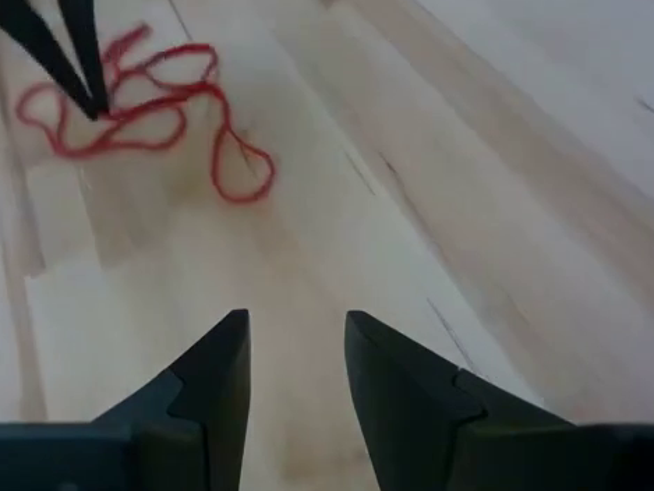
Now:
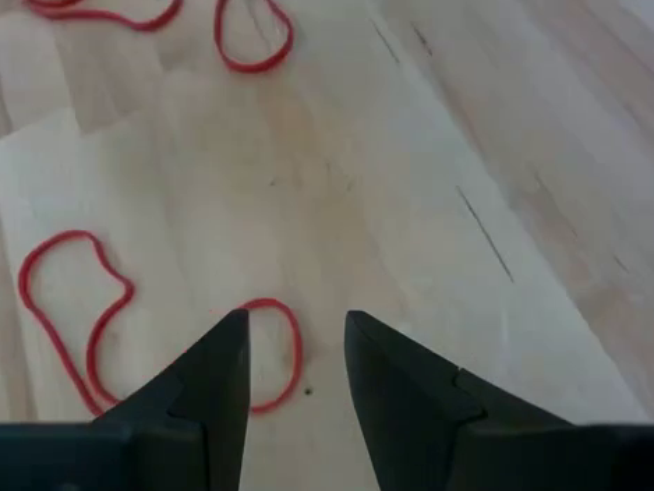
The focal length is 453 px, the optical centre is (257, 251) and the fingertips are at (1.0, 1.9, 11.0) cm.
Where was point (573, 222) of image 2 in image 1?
[538, 330]
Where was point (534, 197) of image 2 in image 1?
[502, 309]
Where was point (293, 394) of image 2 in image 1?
out of view
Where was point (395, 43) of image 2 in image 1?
[366, 172]
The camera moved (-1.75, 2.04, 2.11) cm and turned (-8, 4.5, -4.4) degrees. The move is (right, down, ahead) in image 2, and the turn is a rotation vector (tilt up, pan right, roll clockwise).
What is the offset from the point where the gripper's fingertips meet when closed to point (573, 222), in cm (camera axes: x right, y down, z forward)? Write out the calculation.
Same point in image 1: (538, 330)
Lens distortion: small
Without the rotation = (538, 330) rotated by (8, -4.5, 4.4) degrees = (483, 283)
Parallax in x = 483 - 573 = -90 px
Pixels from centre = 483 - 257 = 226 px
Depth = (focal length * move right - pixels from centre * move ahead) / parallax = (453 * (-1.75) - 226 * 2.11) / (-90) = (-792.75 - 476.86) / (-90) = -1269.61 / (-90) = 14.1 cm
Right of the camera: about 10.0 cm
Down from the camera: about -0.9 cm
From the fingertips = (right, down, depth) - fingertips = (10.0, -0.9, 14.1) - (1.0, 1.9, 11.0) = (9.0, -2.8, 3.1) cm
Between the fingers? no
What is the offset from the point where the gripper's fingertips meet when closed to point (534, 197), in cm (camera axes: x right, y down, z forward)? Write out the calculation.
Same point in image 1: (502, 309)
Lens distortion: small
Without the rotation = (502, 309) rotated by (8, -4.5, 4.4) degrees = (453, 261)
Parallax in x = 453 - 534 = -81 px
Pixels from centre = 453 - 257 = 196 px
Depth = (focal length * move right - pixels from centre * move ahead) / parallax = (453 * (-1.75) - 196 * 2.11) / (-81) = (-792.75 - 413.56) / (-81) = -1206.31 / (-81) = 14.9 cm
Right of the camera = (x - centre x) * depth / focal length = (534 - 257) * 14.9 / 453 = 9.1 cm
Down from the camera = (y - centre y) * depth / focal length = (197 - 251) * 14.9 / 453 = -1.8 cm
From the fingertips = (right, down, depth) - fingertips = (9.1, -1.8, 14.9) - (1.0, 1.9, 11.0) = (8.1, -3.7, 3.9) cm
Between the fingers? no
